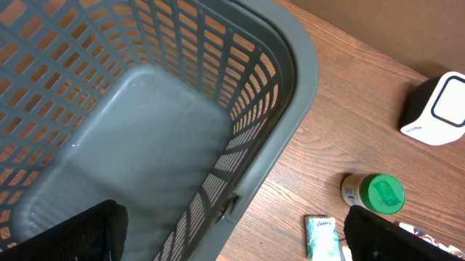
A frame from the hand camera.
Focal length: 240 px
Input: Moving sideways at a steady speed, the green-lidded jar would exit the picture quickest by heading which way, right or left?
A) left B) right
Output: B)
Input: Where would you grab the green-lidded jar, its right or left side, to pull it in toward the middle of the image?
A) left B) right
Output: A)
